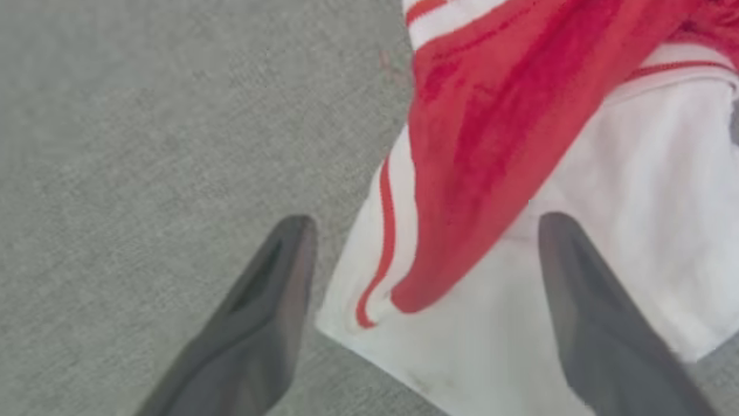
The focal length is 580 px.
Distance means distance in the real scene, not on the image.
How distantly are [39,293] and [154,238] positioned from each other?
0.042 metres

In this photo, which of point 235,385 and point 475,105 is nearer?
point 235,385

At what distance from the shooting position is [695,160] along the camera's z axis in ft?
0.469

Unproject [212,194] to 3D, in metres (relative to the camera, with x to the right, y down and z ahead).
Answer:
(-0.051, -0.004, 0.196)

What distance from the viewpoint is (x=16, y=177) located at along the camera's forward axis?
0.216 meters

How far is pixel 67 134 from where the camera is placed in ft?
0.709

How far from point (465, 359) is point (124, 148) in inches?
5.36

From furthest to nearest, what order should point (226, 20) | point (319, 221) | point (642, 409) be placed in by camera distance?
point (226, 20) > point (319, 221) > point (642, 409)

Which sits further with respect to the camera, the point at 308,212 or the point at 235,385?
the point at 308,212

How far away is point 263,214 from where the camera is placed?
7.48 inches

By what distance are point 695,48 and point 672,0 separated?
0.015 m

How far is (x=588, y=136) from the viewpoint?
0.506 feet

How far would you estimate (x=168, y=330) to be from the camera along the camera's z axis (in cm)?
18.7

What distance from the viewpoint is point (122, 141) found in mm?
210

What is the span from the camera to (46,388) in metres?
0.191

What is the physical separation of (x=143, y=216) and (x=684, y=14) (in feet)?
0.585

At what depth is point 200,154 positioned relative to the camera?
20.1cm

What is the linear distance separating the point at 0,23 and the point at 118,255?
11.9 cm

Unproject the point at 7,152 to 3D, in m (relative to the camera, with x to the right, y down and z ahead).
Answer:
(-0.128, -0.020, 0.220)

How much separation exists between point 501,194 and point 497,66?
3.4 centimetres

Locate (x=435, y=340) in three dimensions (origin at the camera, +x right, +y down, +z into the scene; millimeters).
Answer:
(18, 38, 162)

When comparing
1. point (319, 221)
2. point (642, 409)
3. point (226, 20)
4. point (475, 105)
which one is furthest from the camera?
point (226, 20)

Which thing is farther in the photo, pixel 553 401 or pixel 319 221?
pixel 319 221
